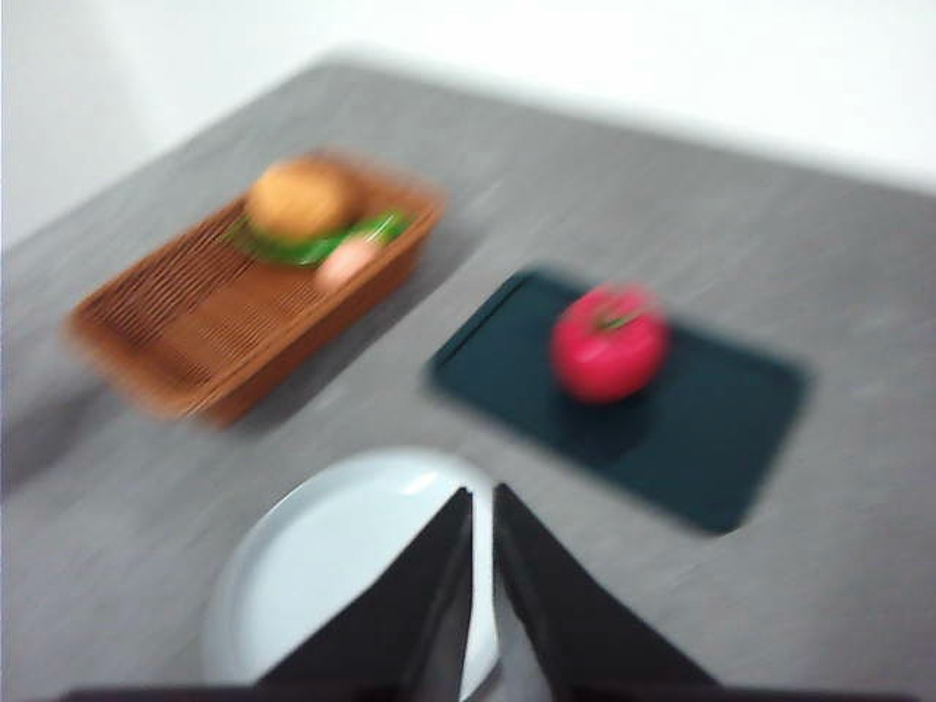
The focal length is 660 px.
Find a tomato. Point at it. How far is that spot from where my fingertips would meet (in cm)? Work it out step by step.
Where the fingertips would meet: at (484, 507), depth ~ 12.3 cm
Tomato: at (610, 344), depth ~ 45.9 cm
Ahead = object depth - fingertip depth = 45.9 - 12.3 = 33.6 cm
Right of the fingertips ~ 9.0 cm
Down from the fingertips ~ -3.3 cm
Distance = sqrt(ahead**2 + right**2 + down**2) = sqrt(33.6**2 + 9.0**2 + (-3.3)**2) = 34.9 cm
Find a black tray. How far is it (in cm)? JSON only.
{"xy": [731, 440], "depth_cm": 46.7}
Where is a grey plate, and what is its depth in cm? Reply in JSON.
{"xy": [323, 562], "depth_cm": 43.7}
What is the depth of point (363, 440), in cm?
50.6
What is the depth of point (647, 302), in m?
0.577
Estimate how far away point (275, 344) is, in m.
0.500
